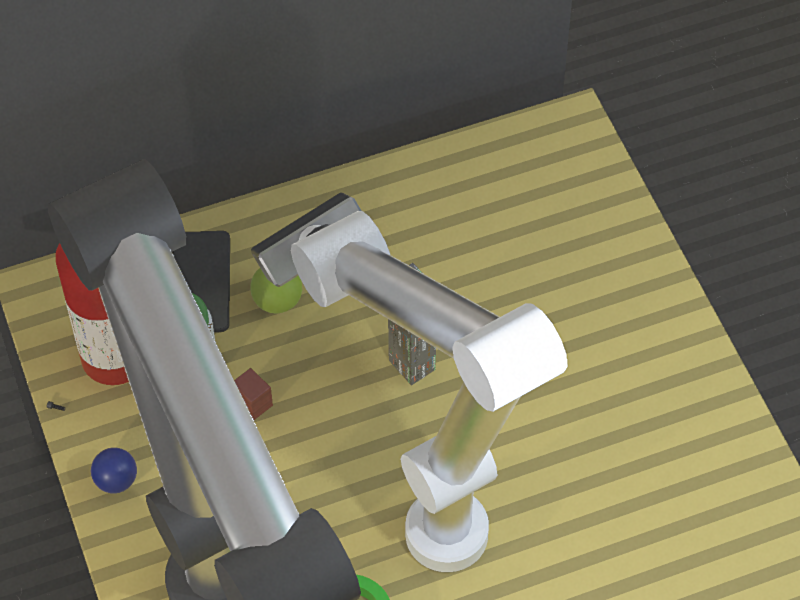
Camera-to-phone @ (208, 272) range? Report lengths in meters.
2.76 metres
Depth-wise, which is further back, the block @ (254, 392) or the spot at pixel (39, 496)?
the spot at pixel (39, 496)
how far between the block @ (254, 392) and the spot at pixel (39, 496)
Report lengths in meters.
0.82 metres
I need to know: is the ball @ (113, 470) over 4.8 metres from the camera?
no
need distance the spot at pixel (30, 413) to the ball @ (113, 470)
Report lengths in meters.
0.77 metres
